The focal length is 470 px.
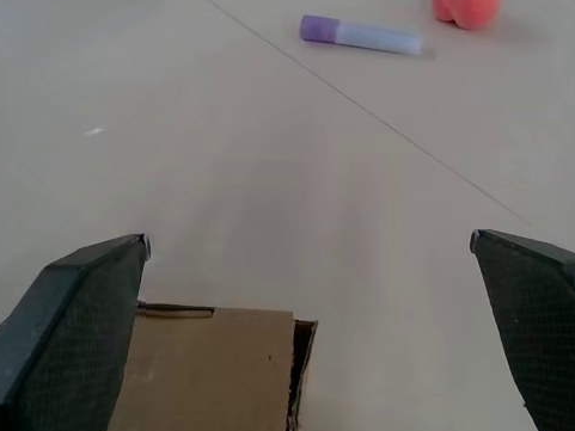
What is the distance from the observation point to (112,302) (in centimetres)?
8.3

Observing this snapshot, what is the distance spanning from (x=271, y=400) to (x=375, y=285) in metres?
0.111

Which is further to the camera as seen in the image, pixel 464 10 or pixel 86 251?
pixel 464 10

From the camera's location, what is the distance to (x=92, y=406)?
0.239ft

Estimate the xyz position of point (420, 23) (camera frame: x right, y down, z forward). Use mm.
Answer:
(132, -192, 467)

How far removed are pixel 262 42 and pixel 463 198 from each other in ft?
0.802

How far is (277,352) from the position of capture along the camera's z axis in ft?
0.484

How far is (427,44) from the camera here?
0.432m

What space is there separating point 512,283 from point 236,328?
93mm

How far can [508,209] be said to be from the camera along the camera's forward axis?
0.279m

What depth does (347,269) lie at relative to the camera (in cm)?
24.3

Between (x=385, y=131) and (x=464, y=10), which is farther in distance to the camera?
(x=464, y=10)

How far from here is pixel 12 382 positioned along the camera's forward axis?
0.055 metres

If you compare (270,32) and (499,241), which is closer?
(499,241)

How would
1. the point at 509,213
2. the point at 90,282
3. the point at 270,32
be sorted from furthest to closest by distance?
the point at 270,32 > the point at 509,213 > the point at 90,282

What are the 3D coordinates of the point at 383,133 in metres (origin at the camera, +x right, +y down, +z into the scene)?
(0.067, -0.058, 0.334)

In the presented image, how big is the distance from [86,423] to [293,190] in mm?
224

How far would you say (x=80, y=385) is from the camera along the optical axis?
0.225ft

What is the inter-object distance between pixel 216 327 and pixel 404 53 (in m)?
0.344

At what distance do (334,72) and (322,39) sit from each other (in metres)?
0.052

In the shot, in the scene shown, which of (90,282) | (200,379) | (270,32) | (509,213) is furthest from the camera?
(270,32)

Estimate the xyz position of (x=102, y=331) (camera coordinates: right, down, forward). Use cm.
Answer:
(-3.0, 1.9, 7.7)

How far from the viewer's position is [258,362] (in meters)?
0.146
